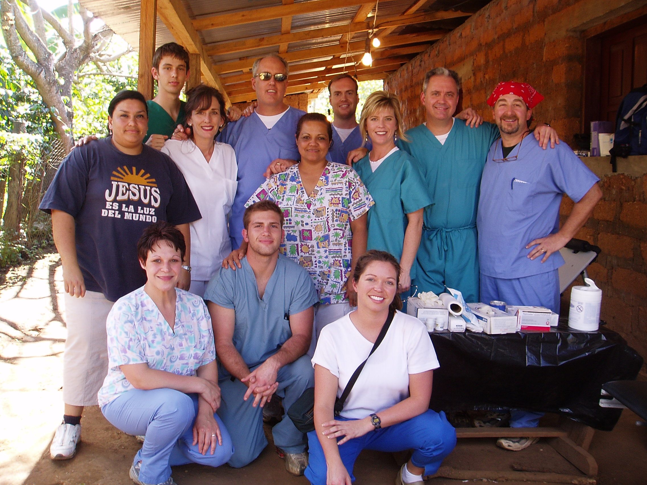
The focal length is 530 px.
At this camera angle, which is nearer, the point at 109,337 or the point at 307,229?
the point at 109,337

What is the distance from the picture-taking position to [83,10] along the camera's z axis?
33.5 feet

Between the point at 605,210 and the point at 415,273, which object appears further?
the point at 605,210

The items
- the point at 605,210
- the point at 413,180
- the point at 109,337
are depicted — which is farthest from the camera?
the point at 605,210

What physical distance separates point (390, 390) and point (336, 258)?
2.60 ft

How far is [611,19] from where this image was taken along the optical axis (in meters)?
3.74

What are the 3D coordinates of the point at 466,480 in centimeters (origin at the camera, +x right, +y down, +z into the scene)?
(64, 106, 237)

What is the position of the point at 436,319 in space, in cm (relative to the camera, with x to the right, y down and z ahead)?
(52, 35, 244)

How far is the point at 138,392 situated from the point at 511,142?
2142 mm

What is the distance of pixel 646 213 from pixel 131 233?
3.07 metres

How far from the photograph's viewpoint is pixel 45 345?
4.11m

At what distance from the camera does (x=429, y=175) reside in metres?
2.89

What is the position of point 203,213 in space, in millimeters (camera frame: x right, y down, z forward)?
(-644, -158, 2852)

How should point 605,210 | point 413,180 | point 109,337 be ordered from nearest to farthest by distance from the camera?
1. point 109,337
2. point 413,180
3. point 605,210

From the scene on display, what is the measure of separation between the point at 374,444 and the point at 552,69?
11.3 feet

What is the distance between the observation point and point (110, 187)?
96.7 inches

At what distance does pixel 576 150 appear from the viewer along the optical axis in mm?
4078

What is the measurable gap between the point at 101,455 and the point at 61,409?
65cm

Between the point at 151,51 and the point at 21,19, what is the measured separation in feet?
21.0

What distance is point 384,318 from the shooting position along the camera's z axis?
7.33 feet

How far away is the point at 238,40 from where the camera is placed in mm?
5766

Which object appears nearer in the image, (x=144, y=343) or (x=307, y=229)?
(x=144, y=343)

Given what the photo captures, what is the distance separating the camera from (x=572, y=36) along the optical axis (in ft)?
13.4
